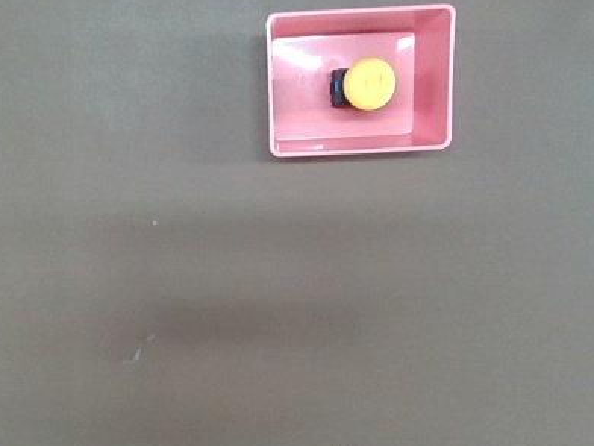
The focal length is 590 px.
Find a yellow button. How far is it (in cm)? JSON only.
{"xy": [370, 79], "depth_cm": 44.5}
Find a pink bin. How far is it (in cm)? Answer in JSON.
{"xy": [309, 44], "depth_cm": 51.5}
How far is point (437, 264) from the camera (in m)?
0.560
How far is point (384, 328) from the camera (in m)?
0.575
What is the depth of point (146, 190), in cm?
54.7
